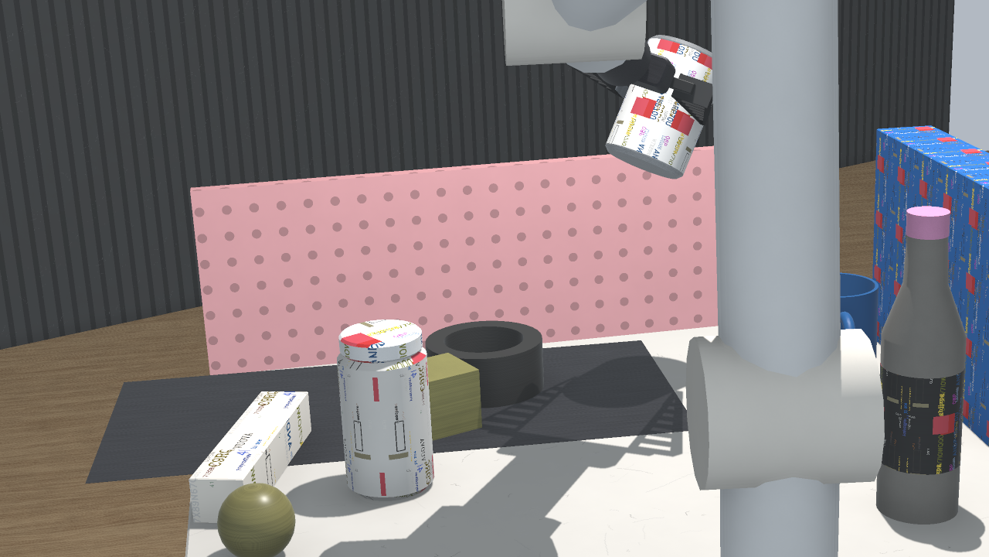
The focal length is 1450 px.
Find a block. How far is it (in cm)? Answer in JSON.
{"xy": [453, 396], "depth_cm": 127.3}
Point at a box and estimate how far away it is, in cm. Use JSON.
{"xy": [251, 450], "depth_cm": 117.1}
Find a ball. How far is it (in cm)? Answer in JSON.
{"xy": [256, 521], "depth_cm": 104.1}
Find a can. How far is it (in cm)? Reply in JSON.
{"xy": [658, 117], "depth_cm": 125.7}
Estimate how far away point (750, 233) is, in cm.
78.5
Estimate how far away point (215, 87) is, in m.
4.473
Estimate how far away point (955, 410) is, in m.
1.057
